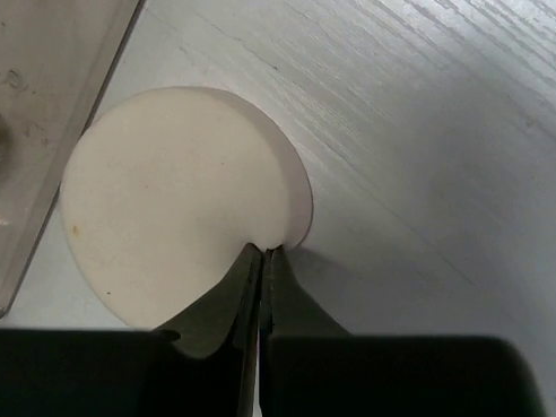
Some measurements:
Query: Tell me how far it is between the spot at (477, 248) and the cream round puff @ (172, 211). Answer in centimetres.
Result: Roughly 10 centimetres in a straight line.
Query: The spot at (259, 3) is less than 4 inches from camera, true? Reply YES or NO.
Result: NO
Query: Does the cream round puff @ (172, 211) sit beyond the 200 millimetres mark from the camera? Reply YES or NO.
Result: NO
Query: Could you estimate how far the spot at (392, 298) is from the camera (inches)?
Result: Its depth is about 6 inches.
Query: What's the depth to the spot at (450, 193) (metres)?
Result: About 0.13 metres.
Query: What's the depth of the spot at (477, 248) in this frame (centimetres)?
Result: Approximately 13 centimetres.
